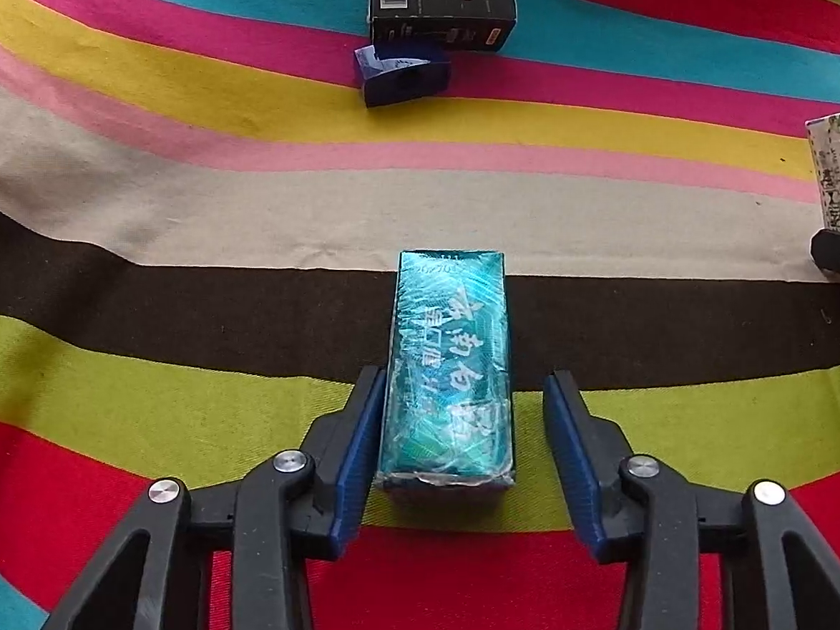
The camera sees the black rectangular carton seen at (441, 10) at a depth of 21 cm.
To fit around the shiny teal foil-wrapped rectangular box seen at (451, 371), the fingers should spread 3 cm.
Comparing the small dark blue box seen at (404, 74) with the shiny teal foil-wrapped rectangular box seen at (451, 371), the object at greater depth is the small dark blue box.
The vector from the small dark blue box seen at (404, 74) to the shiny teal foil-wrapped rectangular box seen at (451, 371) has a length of 17 cm.
